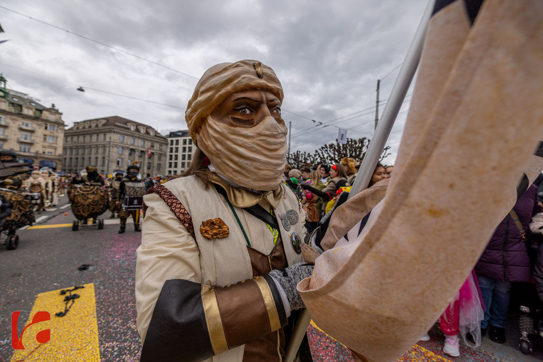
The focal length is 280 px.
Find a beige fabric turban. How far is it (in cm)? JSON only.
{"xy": [226, 86], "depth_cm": 87.3}
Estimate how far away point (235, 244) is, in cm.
81.4
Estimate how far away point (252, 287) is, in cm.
71.9
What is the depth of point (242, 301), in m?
0.70
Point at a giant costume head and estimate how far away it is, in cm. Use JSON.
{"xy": [240, 122], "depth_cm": 88.5}
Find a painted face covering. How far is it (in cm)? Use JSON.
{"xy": [247, 152], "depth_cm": 84.4}
